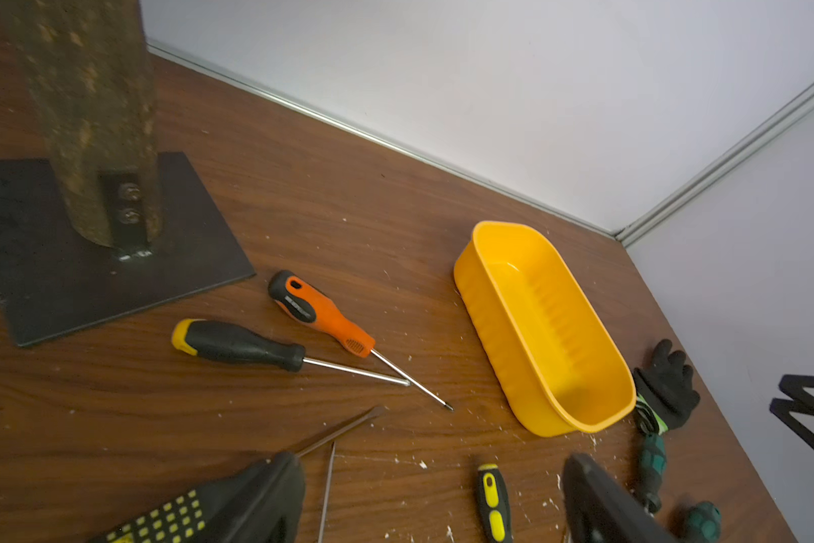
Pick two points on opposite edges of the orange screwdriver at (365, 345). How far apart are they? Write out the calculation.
Physical size: about 20.2 cm
Opposite edges: (271, 279), (453, 407)
Apparent size = sqrt((453 - 271)^2 + (407 - 279)^2) = 223 px
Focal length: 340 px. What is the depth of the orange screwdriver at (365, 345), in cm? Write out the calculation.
Depth = focal length * physical size / apparent size = 340 * 20.2 / 223 = 30.8 cm
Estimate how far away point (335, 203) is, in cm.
40.7
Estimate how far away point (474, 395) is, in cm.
35.5
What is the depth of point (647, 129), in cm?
64.7
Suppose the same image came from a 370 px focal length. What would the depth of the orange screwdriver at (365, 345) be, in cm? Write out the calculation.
Depth = focal length * physical size / apparent size = 370 * 20.2 / 223 = 33.5 cm
